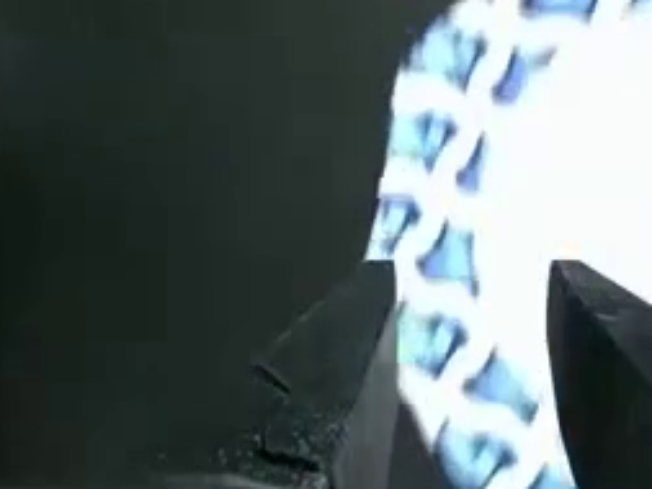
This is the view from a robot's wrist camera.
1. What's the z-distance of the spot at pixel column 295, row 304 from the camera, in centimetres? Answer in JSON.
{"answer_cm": 32.9}
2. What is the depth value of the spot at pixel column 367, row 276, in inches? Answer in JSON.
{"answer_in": 4.0}
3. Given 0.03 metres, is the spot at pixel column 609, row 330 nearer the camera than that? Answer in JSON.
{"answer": false}
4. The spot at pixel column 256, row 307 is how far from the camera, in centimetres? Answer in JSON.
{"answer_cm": 33.9}
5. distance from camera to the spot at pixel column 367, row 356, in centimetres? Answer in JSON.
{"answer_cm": 7.9}
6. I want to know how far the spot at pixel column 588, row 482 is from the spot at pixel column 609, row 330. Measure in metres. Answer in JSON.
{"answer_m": 0.018}
